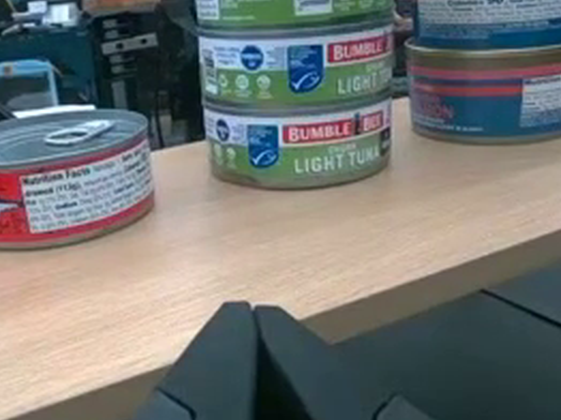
| estimated width of the green-labelled tin located at column 305, row 146 | 1.2 inches |
| the blue-and-red-labelled can located at column 495, row 97 z-depth | 12.3 inches |
| max dimension of the green-labelled tin located at column 305, row 146 | 3.0 inches |
| depth at the green-labelled tin located at column 305, row 146 | 11.0 inches |
